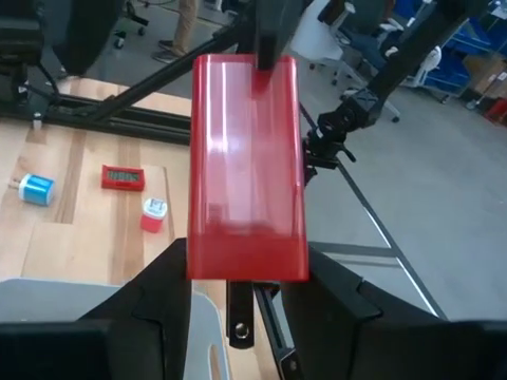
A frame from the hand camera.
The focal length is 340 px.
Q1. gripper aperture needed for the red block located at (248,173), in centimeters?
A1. Looks like 2.5cm.

